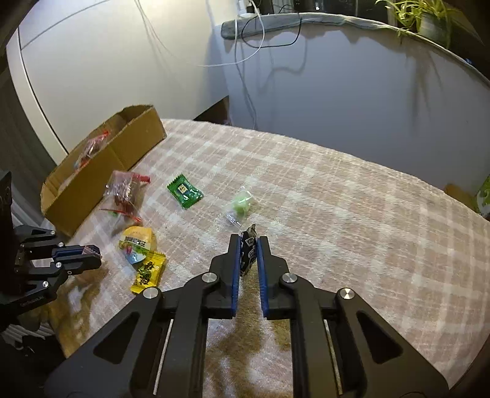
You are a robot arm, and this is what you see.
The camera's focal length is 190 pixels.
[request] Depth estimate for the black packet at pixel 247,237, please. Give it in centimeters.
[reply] about 13.1 centimeters
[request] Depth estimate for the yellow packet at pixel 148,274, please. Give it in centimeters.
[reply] about 14.1 centimeters
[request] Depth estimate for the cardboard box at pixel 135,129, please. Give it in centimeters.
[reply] about 24.7 centimeters
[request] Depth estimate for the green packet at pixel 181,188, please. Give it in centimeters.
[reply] about 20.6 centimeters
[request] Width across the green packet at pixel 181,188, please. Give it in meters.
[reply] about 0.023 meters
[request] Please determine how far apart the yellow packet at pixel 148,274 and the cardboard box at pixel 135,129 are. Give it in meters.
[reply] about 0.221 meters
